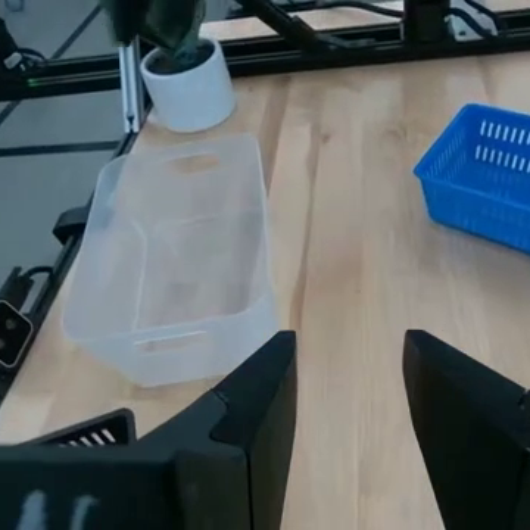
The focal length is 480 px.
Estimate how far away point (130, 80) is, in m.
0.585
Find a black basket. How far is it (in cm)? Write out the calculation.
Location: (103, 432)
Edge pixels: (47, 434), (133, 425)
Apparent span = sqrt((133 - 47)^2 + (434 - 425)^2) = 86 px
Actual span: about 5.2 cm
Depth = focal length * actual span / apparent span = 480 * 5.2 / 86 = 29.0 cm
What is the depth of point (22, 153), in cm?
229.7
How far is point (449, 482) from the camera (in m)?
0.080
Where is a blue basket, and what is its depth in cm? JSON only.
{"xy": [529, 178], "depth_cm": 43.3}
